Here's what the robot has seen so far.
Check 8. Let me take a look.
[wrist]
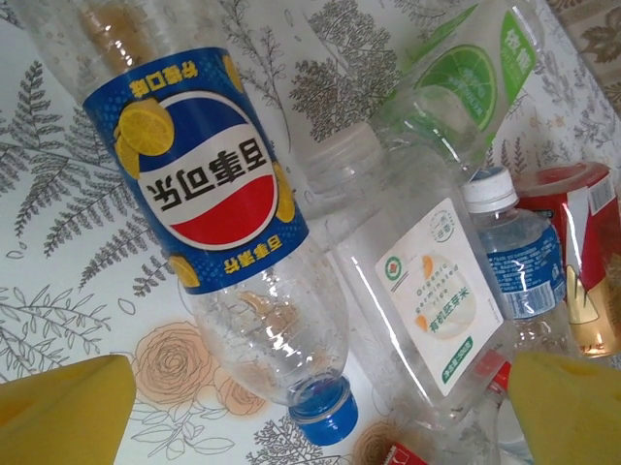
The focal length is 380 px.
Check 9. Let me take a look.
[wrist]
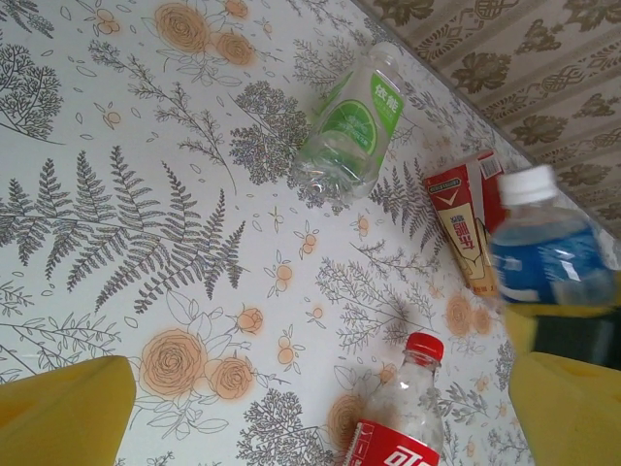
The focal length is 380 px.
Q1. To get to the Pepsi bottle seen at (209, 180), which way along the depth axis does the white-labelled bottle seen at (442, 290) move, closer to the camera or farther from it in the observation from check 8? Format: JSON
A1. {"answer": "closer"}

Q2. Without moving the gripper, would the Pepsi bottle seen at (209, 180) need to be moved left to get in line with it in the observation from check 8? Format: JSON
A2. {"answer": false}

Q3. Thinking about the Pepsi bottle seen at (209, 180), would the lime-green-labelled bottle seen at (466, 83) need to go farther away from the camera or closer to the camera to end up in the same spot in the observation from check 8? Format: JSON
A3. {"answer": "closer"}

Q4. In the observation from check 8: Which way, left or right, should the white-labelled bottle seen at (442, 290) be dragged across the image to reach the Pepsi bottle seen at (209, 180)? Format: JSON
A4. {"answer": "left"}

